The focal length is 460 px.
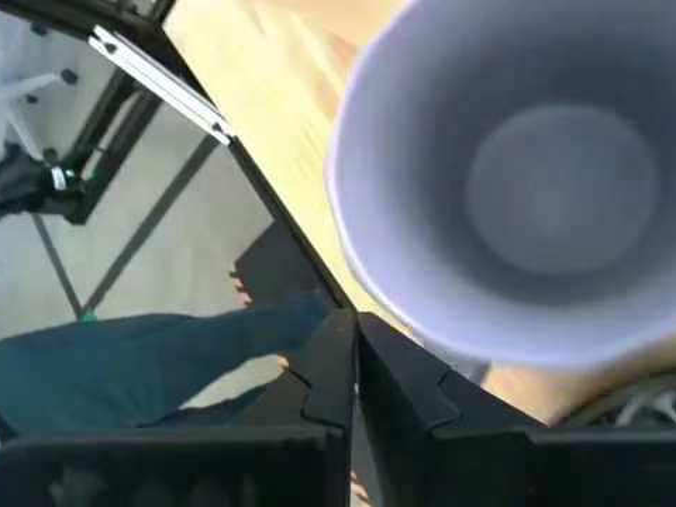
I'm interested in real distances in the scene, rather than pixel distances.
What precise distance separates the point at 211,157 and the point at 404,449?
156.8 centimetres

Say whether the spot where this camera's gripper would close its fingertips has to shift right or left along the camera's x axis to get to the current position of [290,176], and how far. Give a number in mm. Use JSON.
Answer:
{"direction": "left", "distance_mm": 32}

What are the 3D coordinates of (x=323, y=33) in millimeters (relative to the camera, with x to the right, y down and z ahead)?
(-8, -111, 230)

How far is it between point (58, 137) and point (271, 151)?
2168 millimetres

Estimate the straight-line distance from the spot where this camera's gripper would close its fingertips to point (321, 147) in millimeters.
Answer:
146

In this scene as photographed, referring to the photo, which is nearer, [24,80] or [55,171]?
[55,171]

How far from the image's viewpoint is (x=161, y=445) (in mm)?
34

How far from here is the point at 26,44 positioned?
2.085m

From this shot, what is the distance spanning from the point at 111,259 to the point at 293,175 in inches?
72.49

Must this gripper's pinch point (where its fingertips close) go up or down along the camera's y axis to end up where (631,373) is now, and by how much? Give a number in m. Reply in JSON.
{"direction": "down", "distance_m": 0.027}

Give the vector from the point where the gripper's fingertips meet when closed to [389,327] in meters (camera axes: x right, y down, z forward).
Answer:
(0.004, -0.003, -0.014)

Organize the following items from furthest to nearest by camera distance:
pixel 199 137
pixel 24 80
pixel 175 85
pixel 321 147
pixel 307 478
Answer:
pixel 24 80 → pixel 199 137 → pixel 175 85 → pixel 321 147 → pixel 307 478

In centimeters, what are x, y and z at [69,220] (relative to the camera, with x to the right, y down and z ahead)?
(-34.3, -4.2, 57.0)

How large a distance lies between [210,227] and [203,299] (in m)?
0.253

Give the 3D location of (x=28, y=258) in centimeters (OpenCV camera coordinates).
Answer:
(-153.1, 2.4, 219.8)

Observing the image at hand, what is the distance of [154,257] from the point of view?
171.1 centimetres

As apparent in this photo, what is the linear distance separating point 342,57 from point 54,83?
226.0 centimetres

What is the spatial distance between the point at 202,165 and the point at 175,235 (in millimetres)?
283

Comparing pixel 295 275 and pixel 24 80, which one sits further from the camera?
pixel 24 80

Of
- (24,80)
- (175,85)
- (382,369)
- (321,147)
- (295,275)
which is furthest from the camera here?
(24,80)

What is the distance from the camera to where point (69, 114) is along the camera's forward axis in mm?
1933

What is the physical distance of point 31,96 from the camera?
207.4cm

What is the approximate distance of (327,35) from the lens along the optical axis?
22.8cm

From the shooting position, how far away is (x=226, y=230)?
151.7 cm

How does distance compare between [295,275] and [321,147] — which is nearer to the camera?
[321,147]

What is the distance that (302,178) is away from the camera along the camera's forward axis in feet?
0.795

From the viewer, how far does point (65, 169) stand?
1.776 ft
